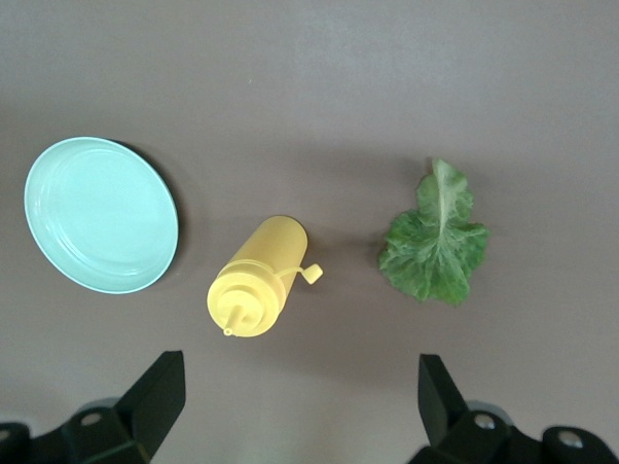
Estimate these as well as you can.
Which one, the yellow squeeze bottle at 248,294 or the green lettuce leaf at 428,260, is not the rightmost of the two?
the yellow squeeze bottle
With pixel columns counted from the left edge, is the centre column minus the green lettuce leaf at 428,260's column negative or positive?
negative
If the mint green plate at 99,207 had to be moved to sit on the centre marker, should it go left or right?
right
